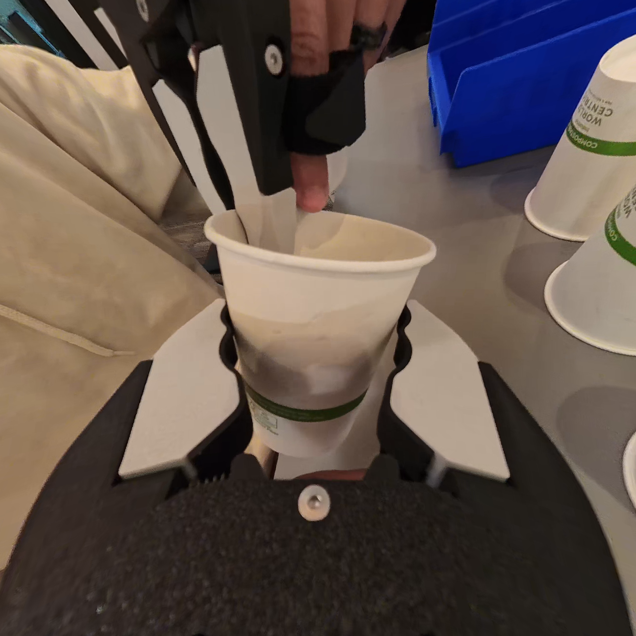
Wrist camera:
the spot at x=407, y=143 depth value: 37.6 centimetres.
camera depth of the spot at x=478, y=160: 30.6 centimetres.
range the spot at x=580, y=404 to the spot at x=407, y=143: 36.6 centimetres.
